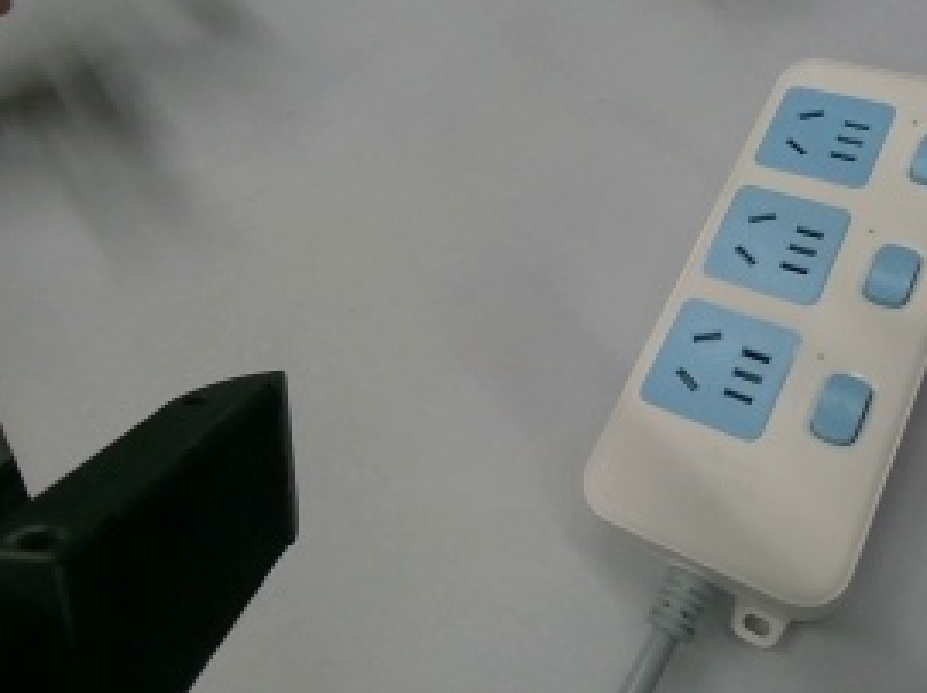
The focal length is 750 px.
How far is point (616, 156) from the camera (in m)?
0.280
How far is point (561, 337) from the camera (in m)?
0.249
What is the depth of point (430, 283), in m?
0.272
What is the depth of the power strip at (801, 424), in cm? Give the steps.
Actual size ≈ 6.8 cm
Opposite edges: (637, 367), (893, 456)
Size in pixels = √((893 - 637)² + (456 - 367)²) = 271 px
Depth = focal length · actual size / size in pixels = 750 · 6.8 / 271 = 18.8 cm
